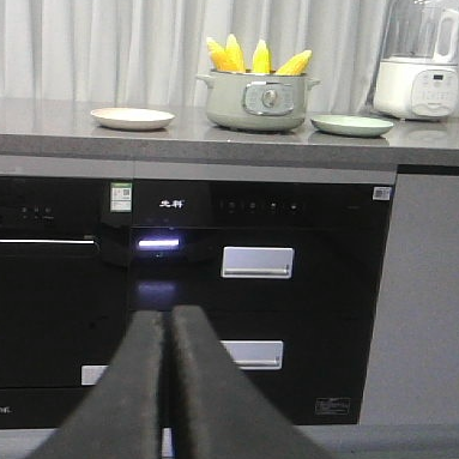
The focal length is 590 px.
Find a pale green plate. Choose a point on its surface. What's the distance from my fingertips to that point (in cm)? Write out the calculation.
Where the fingertips would meet: at (169, 344), depth ≈ 12.0 cm
Pale green plate: at (352, 124), depth ≈ 149.4 cm
Forward = object depth - fingertip depth = 149.4 - 12.0 = 137.4 cm
Right of the fingertips ≈ 46.3 cm
Down from the fingertips ≈ -21.4 cm
Straight-line distance = √(forward² + right² + down²) = √(137.4² + 46.3² + (-21.4)²) = 146.6 cm
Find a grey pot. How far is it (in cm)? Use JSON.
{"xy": [259, 102], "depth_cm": 131.4}
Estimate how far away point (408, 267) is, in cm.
136.9
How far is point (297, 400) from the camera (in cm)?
144.6
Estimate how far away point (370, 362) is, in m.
1.43
